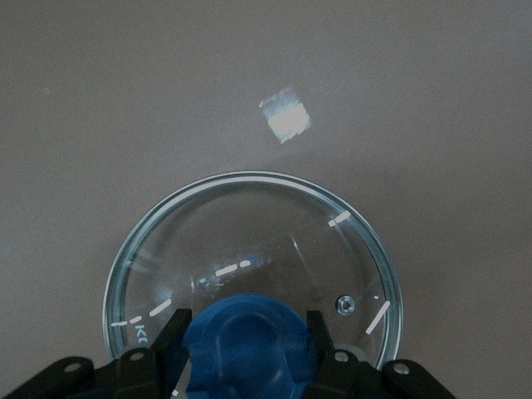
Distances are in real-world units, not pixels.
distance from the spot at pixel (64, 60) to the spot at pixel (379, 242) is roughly 0.226 metres
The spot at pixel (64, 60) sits 0.203 metres from the camera.
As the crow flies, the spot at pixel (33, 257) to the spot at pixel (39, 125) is 0.088 metres.
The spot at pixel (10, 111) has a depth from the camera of 0.206 metres.
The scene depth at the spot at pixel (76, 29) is 0.201 metres.
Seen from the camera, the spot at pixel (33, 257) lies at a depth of 0.215 metres.
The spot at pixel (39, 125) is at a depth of 0.207 metres.
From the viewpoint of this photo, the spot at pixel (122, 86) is 0.204 metres away.
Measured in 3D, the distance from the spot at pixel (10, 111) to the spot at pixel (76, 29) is 0.068 metres.
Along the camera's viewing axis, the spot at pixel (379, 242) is 0.190 metres out.
